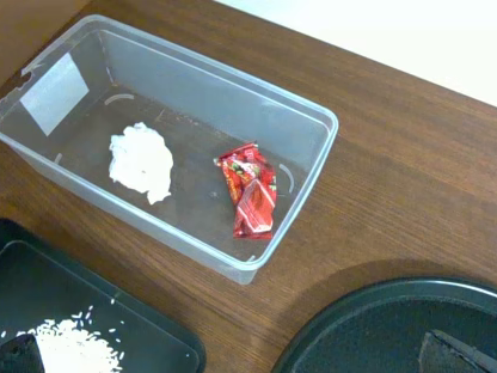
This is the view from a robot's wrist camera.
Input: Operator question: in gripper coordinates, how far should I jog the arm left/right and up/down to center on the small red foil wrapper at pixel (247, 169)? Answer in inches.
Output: Right 0.6 inches and down 2.7 inches.
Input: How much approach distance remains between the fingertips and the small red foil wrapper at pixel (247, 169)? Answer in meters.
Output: 0.336 meters.
